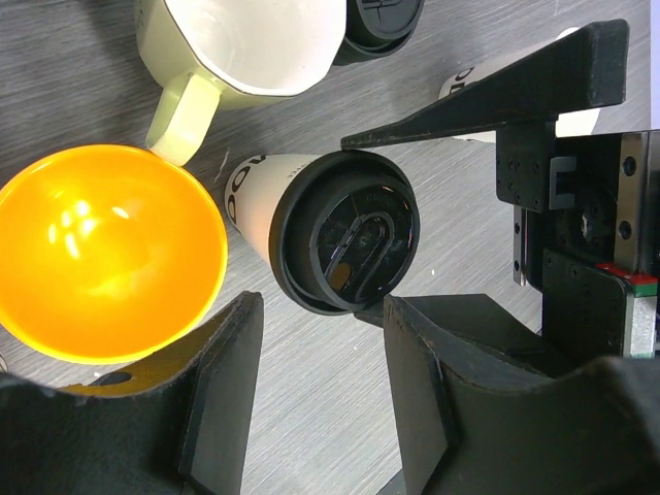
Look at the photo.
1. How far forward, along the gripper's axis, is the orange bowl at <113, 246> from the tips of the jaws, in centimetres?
6.9
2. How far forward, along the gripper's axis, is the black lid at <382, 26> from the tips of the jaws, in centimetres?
21.3
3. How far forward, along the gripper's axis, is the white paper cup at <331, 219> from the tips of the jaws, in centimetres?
5.3
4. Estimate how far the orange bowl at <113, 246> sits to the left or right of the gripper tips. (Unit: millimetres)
121 to the left
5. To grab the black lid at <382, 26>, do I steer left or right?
right
